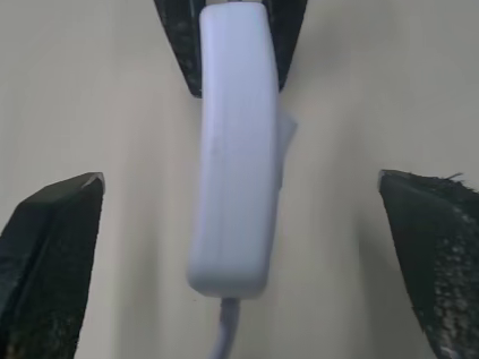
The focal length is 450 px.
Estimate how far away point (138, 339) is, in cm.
14.4
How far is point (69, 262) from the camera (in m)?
0.08
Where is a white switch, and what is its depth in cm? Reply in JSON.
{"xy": [233, 167], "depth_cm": 8.2}
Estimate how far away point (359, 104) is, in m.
0.15
